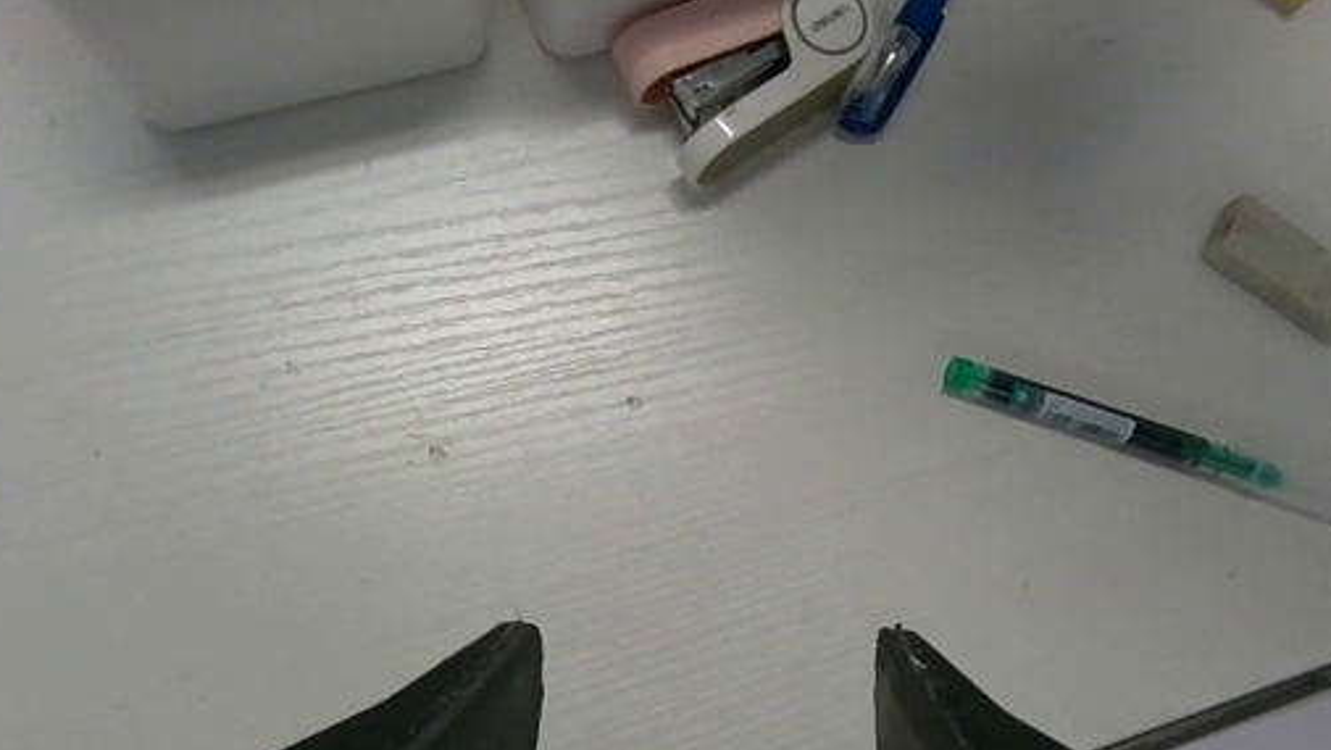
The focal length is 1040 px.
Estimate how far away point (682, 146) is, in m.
0.27
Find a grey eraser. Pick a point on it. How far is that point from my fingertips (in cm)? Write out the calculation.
Where the fingertips would meet: pixel (702, 650), depth: about 14.9 cm
Grey eraser: pixel (1253, 246), depth: about 31.7 cm
Forward = object depth - fingertip depth = 31.7 - 14.9 = 16.8 cm
Right of the fingertips: about 16.4 cm
Down from the fingertips: about -10.6 cm
Distance = sqrt(forward^2 + right^2 + down^2) = sqrt(16.8^2 + 16.4^2 + (-10.6)^2) = 25.8 cm
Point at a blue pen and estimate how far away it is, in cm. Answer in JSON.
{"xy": [903, 51], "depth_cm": 29.8}
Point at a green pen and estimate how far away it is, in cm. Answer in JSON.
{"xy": [1037, 403], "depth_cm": 30.2}
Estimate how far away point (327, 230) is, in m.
0.27
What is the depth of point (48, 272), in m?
0.25
